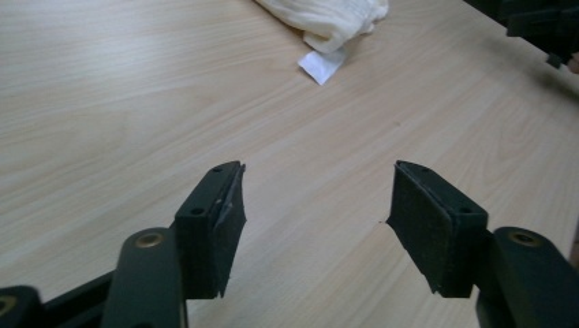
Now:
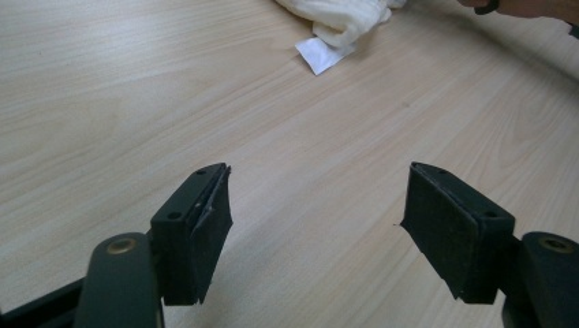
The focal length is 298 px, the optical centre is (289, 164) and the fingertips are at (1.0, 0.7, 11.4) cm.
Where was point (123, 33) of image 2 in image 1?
[132, 50]
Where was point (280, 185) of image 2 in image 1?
[280, 196]
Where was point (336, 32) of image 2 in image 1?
[324, 39]
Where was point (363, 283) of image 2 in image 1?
[357, 290]
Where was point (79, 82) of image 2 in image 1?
[90, 96]
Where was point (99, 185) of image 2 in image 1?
[108, 192]
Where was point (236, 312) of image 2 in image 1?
[238, 316]
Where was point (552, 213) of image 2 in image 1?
[532, 228]
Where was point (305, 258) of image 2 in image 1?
[302, 266]
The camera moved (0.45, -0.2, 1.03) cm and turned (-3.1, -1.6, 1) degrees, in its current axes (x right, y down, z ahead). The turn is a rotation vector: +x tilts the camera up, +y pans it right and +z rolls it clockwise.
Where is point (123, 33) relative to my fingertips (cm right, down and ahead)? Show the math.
In image 1: (132, 50)
Lens distortion: small
Without the rotation = (132, 50) rotated by (3.1, 1.6, -1) degrees = (137, 36)
Disparity in x = 137 - 123 = 14 px
Pixels from centre = 137 - 289 = -152 px
Depth = (focal length * move right - pixels from centre * move ahead) / disparity = (298 * 0.45 - (-152) * 1.03) / 14 = (134.1 - (-156.56)) / 14 = 290.66 / 14 = 20.8 cm
Right of the camera ≈ -11.8 cm
Down from the camera ≈ -9.2 cm
From the fingertips = (right, down, depth) - fingertips = (-11.8, -9.2, 20.8) - (1.0, 0.7, 11.4) = (-12.8, -9.9, 9.4) cm
Between the fingers? no
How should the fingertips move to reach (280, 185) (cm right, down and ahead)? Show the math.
In image 1: (280, 196)
Lens distortion: small
Without the rotation = (280, 196) rotated by (3.1, 1.6, -1) degrees = (289, 180)
Disparity in x = 289 - 280 = 9 px, too small to triangulate
Depth by eye ≈ 16.6 cm
Right of the camera = (x - centre x) * depth / focal length = (280 - 289) * 16.6 / 298 = -0.5 cm
Down from the camera = (y - centre y) * depth / focal length = (185 - 164) * 16.6 / 298 = 1.2 cm
From the fingertips = (right, down, depth) - fingertips = (-0.5, 1.2, 16.6) - (1.0, 0.7, 11.4) = (-1.5, 0.5, 5.2) cm
Between the fingers? no
